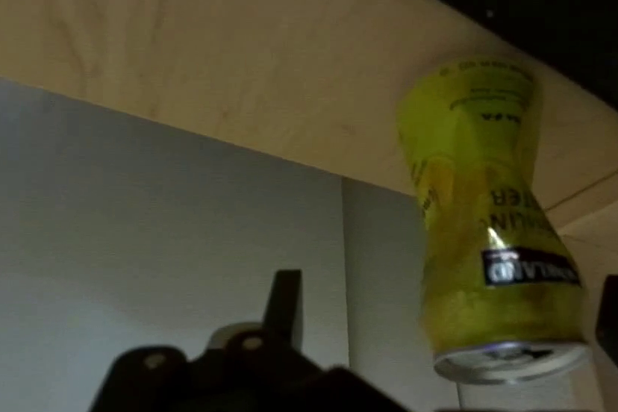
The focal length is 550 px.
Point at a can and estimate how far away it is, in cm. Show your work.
Pixel: (492, 182)
Endpoints: (449, 64), (520, 381)
Apparent size = √((520 - 449)² + (381 - 64)²) = 325 px
Actual size ≈ 12.3 cm
Distance = focal length × actual size / apparent size = 550 × 12.3 / 325 = 20.8 cm
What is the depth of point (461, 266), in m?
0.18
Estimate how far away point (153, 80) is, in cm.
23.1
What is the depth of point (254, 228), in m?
0.60
